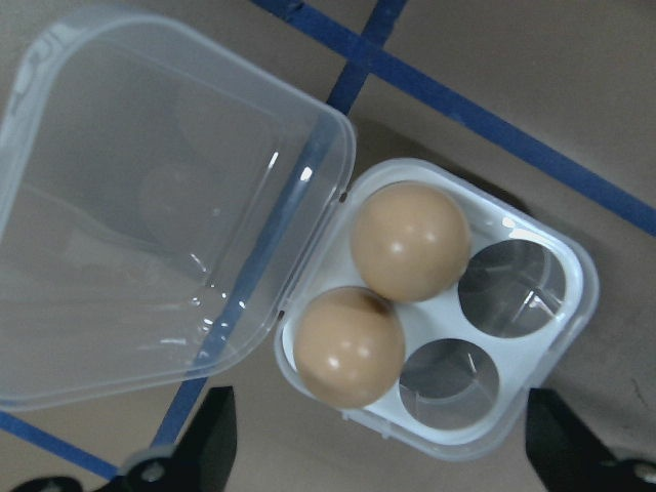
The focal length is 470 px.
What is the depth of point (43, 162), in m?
0.180
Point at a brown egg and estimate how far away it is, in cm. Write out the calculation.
Pixel: (350, 343)
Edges: (349, 287), (349, 407)
Size in the image = 407 - 287 = 120 px
Real size ≈ 4.2 cm
Distance = focal length × real size / size in the image = 470 × 4.2 / 120 = 16.4 cm
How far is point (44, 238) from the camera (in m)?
0.185
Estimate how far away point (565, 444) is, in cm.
11.3
